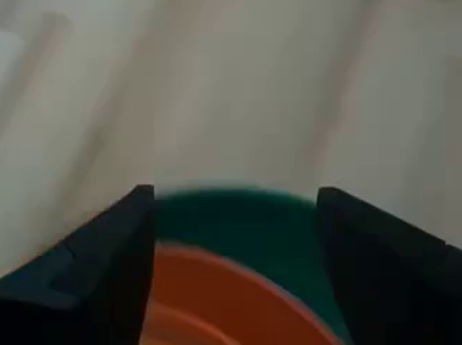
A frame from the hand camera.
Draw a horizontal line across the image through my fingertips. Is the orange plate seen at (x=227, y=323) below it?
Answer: yes
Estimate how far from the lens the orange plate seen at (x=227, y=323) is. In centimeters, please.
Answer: 22.5
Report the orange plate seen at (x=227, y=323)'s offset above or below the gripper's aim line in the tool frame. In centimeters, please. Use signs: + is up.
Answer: -11.1
